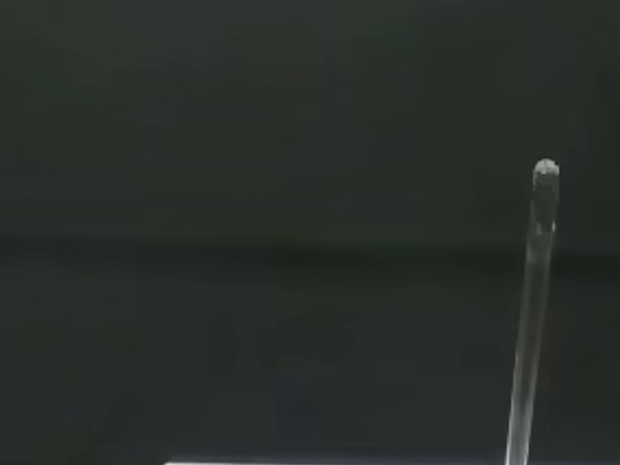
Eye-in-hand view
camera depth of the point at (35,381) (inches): 26.7
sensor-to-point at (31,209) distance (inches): 30.3
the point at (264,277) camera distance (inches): 28.7
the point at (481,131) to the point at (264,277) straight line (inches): 7.2
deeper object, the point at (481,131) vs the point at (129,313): point at (481,131)
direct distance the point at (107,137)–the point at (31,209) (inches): 2.9
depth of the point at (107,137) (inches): 32.1
